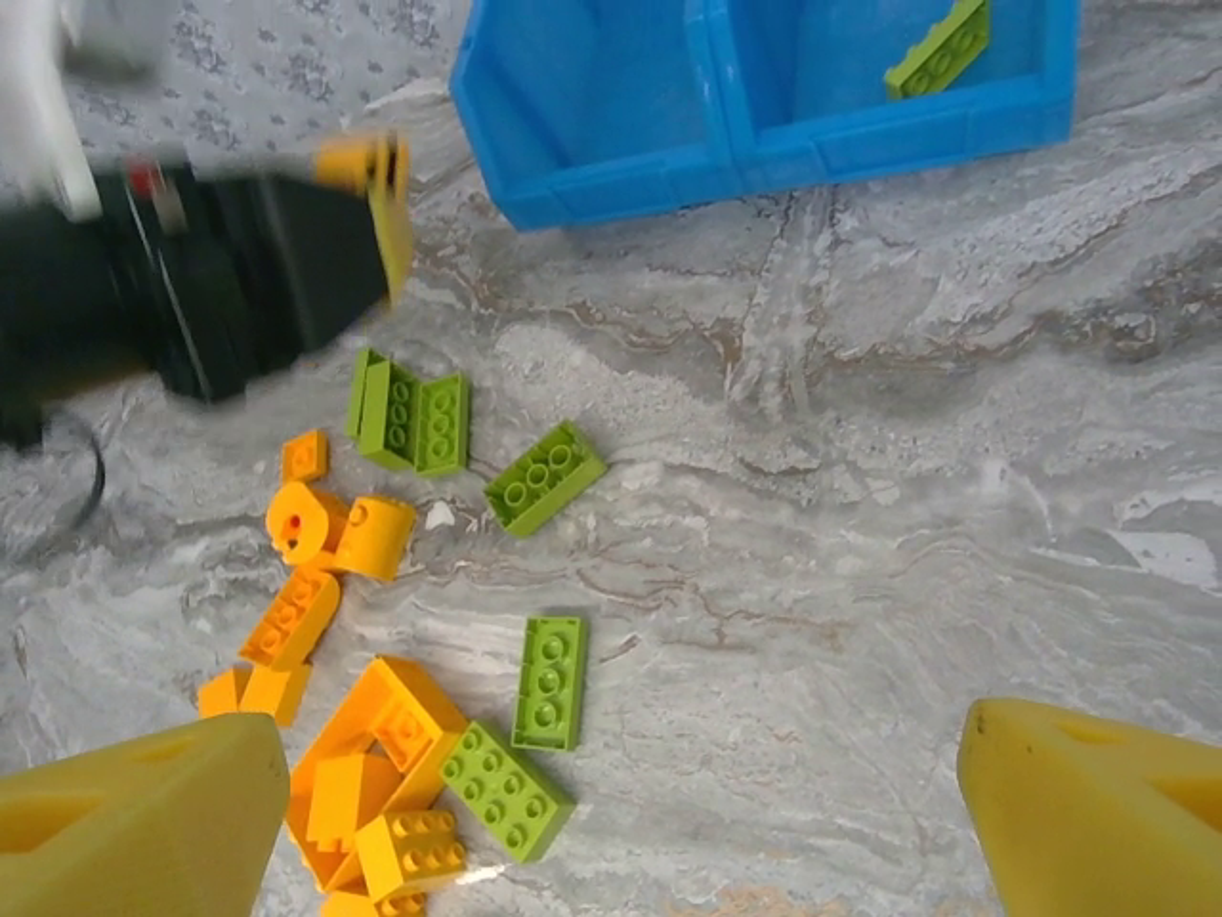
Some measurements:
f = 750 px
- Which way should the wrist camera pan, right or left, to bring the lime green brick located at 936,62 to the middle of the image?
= right
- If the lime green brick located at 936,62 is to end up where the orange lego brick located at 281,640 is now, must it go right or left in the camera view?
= left
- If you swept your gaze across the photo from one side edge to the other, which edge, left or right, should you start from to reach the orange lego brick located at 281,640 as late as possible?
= right
